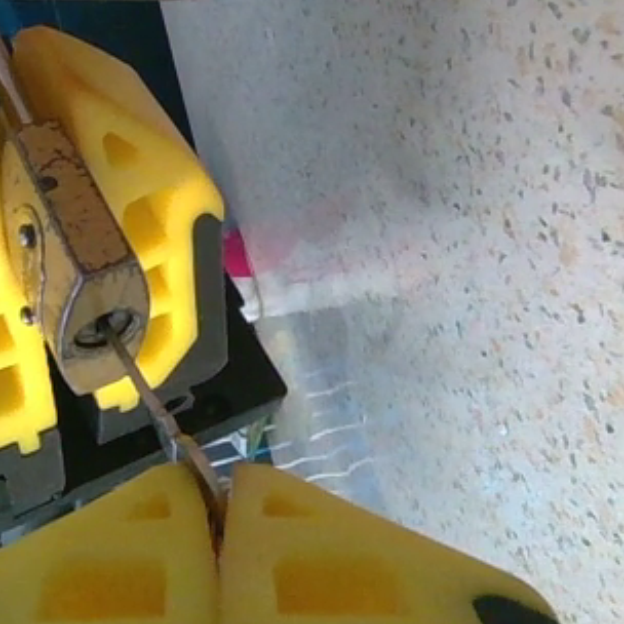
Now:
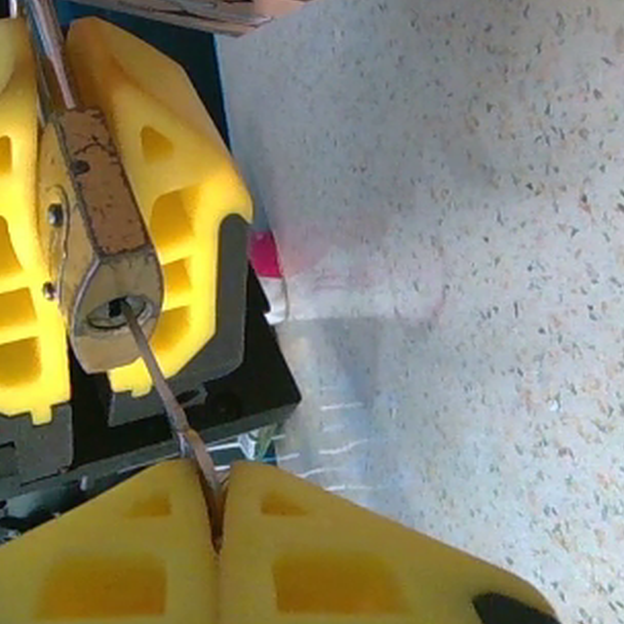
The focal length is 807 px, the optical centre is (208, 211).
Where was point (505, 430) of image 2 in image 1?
[463, 448]
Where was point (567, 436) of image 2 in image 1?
[518, 461]
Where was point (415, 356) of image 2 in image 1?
[376, 365]
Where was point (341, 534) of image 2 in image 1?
on the gripper
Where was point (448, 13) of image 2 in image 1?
[364, 22]
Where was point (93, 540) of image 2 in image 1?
on the gripper
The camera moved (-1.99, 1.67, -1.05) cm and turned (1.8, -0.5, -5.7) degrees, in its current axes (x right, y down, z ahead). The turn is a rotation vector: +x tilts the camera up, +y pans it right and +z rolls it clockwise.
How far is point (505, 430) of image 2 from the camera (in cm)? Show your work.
In image 1: (463, 448)
Lens distortion: small
With the camera's turn undone = (463, 448) rotated by (-1.8, 0.5, 5.7) degrees = (447, 501)
Disparity in y = 501 - 430 = 71 px
Pixels from centre = 501 - 211 = 290 px
Depth = (focal length * move down - pixels from centre * move ahead) / disparity = (807 * 1.67 - 290 * (-1.05)) / 71 = (1347.69 - (-304.5)) / 71 = 1652.19 / 71 = 23.3 cm
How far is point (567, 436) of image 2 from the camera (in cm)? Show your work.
In image 1: (518, 461)
Lens distortion: small
With the camera's turn undone = (518, 461) rotated by (-1.8, 0.5, 5.7) degrees = (501, 520)
Disparity in y = 520 - 436 = 84 px
Pixels from centre = 520 - 211 = 309 px
Depth = (focal length * move down - pixels from centre * move ahead) / disparity = (807 * 1.67 - 309 * (-1.05)) / 84 = (1347.69 - (-324.45)) / 84 = 1672.14 / 84 = 19.9 cm
